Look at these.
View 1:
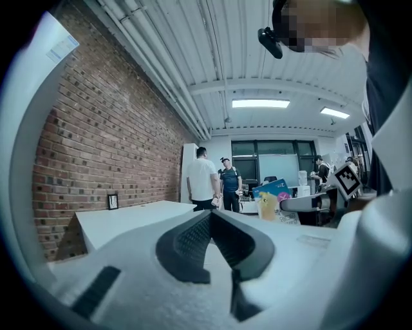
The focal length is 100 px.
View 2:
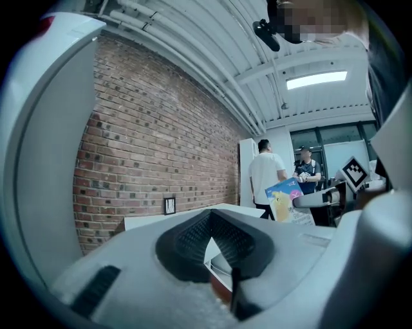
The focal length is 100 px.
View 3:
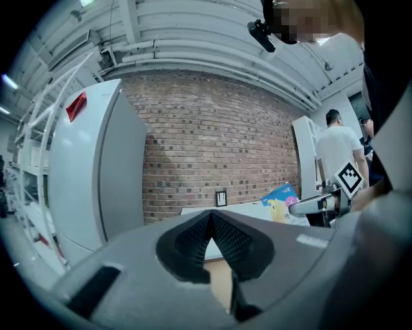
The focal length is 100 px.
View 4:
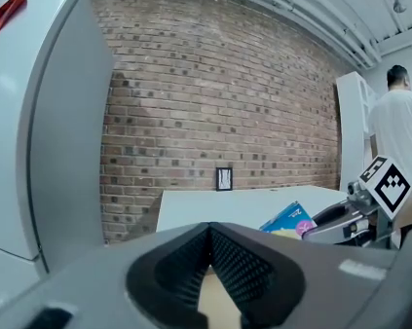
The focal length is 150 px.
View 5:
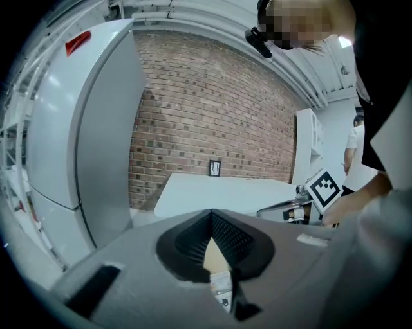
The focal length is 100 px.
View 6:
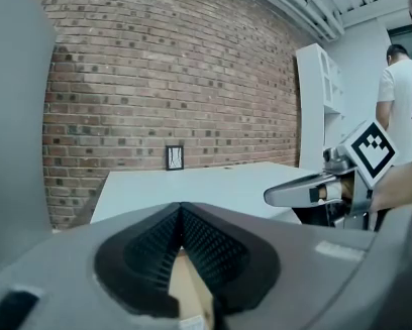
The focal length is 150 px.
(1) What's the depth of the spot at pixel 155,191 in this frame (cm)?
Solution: approx. 61 cm
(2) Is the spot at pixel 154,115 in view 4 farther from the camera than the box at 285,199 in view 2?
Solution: yes
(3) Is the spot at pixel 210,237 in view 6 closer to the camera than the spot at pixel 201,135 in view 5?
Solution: yes
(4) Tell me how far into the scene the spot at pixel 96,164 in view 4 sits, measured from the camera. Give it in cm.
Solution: approx. 66 cm
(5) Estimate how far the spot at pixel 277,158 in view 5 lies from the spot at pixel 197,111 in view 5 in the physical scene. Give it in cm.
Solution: approx. 120 cm
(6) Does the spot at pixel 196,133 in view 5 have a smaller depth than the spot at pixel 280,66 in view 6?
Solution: yes
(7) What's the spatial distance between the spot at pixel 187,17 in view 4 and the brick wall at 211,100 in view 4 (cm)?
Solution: approx. 73 cm
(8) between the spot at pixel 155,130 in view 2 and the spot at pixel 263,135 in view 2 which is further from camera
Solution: the spot at pixel 263,135 in view 2
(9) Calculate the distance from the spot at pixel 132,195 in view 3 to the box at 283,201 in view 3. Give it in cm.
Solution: approx. 85 cm
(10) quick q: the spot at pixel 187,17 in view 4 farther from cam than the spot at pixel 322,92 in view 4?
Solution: no
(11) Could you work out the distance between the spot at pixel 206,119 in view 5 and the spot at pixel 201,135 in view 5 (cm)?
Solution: approx. 17 cm
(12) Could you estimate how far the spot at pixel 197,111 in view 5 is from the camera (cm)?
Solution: approx. 83 cm
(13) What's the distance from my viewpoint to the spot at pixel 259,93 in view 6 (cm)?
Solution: approx. 121 cm
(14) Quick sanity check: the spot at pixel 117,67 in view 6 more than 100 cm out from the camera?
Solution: no
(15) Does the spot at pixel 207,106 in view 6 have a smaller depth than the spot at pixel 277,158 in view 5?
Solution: yes
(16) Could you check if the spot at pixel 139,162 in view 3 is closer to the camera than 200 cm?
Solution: yes
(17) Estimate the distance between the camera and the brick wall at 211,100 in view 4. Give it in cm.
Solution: approx. 91 cm
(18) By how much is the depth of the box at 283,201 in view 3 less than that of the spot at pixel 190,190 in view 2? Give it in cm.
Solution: 81 cm
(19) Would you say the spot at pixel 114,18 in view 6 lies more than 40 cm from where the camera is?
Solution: yes
